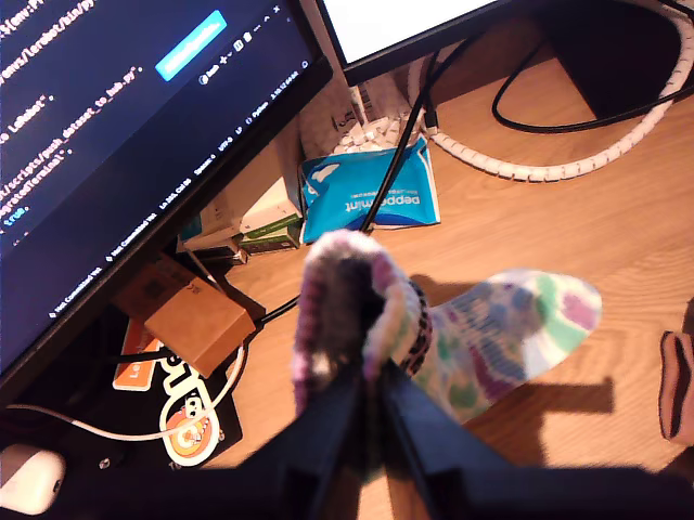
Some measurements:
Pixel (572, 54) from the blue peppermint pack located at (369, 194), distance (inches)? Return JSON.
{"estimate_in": 8.5}
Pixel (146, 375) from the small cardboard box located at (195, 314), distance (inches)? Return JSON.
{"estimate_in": 2.9}
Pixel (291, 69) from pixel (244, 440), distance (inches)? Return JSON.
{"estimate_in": 10.5}
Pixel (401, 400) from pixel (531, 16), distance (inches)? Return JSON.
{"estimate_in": 18.5}
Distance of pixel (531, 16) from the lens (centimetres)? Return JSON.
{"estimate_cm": 46.1}
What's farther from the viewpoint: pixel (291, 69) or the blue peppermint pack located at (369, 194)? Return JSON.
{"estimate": "blue peppermint pack located at (369, 194)"}
